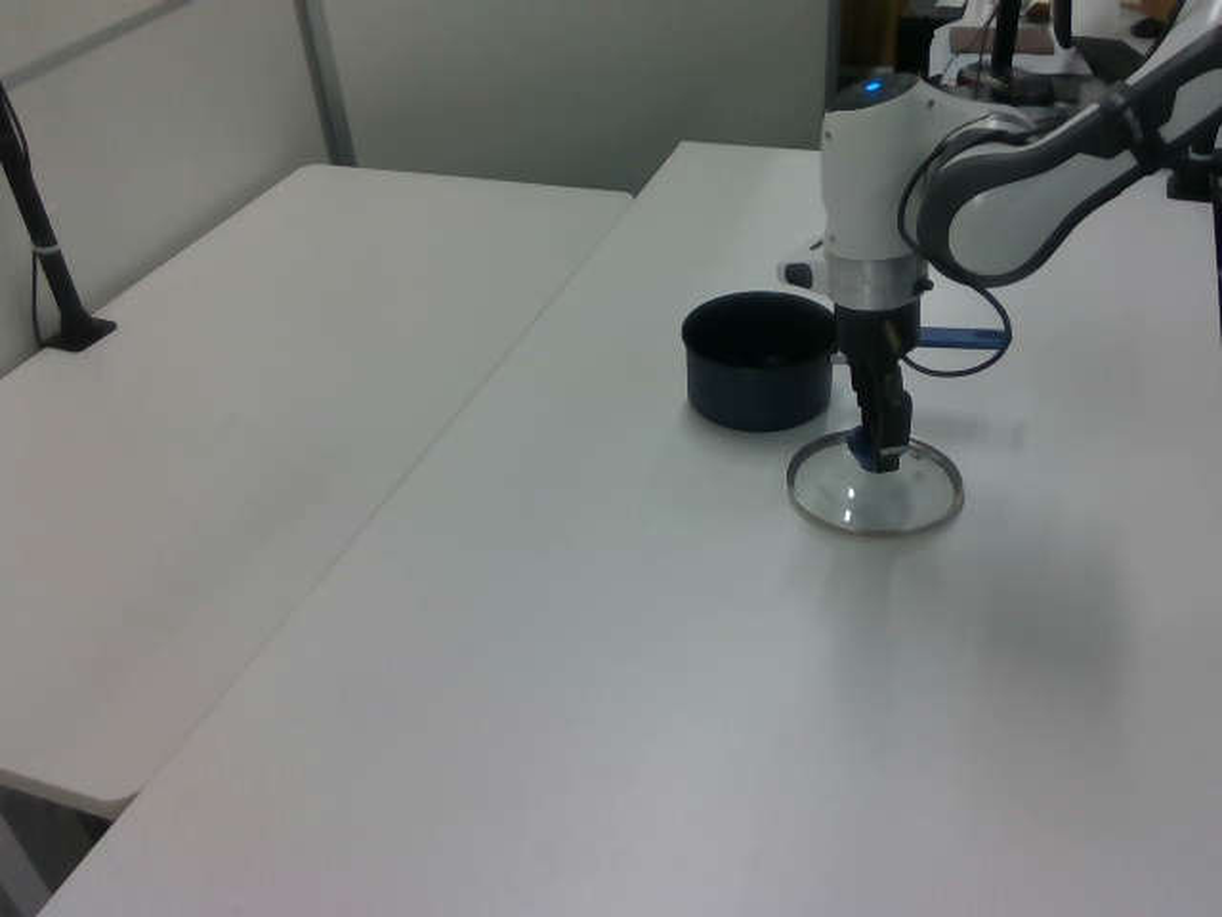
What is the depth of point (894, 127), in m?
0.90
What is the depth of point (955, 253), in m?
0.85
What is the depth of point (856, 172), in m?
0.92
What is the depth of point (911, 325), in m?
1.01
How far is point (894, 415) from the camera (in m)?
1.02
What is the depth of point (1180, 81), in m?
0.78
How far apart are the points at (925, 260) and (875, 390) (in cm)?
12.4
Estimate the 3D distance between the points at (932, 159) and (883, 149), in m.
0.04
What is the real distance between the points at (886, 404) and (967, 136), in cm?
23.5
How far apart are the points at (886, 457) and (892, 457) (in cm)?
0.5
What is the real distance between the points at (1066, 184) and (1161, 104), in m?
0.08
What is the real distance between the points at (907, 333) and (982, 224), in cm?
18.6
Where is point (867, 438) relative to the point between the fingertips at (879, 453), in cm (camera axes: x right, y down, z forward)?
-0.6, -1.5, 2.1
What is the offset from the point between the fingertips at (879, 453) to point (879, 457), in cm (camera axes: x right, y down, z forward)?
-0.9, 0.4, -3.8
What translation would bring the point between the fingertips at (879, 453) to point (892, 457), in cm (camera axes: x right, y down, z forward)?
0.2, 0.4, -4.6
